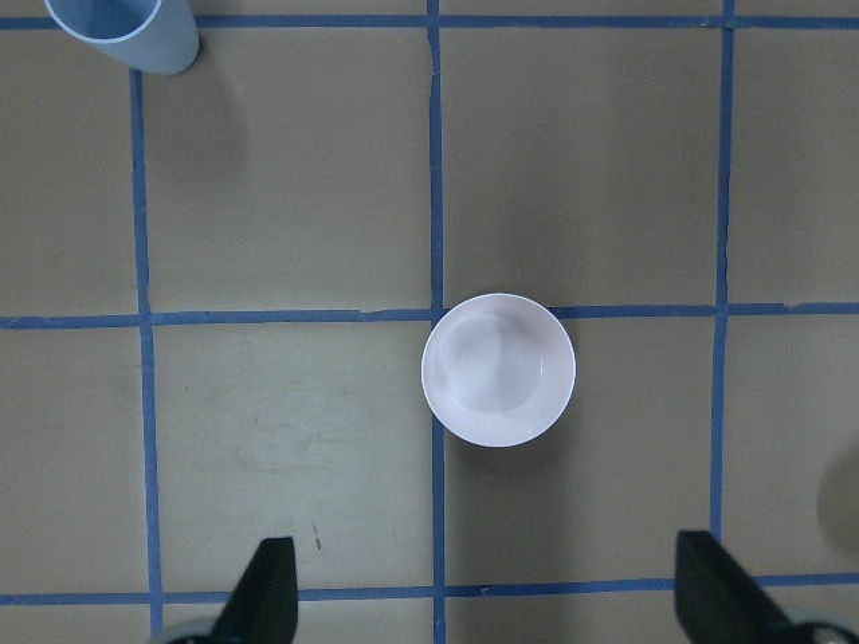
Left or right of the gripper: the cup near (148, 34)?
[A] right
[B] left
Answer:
B
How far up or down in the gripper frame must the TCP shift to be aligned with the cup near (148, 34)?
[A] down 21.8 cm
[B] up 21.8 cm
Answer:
B
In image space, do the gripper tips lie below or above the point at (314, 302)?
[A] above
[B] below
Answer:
B
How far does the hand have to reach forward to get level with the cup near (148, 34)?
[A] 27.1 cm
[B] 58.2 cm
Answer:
A
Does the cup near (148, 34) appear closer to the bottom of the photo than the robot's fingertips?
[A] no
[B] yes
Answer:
A
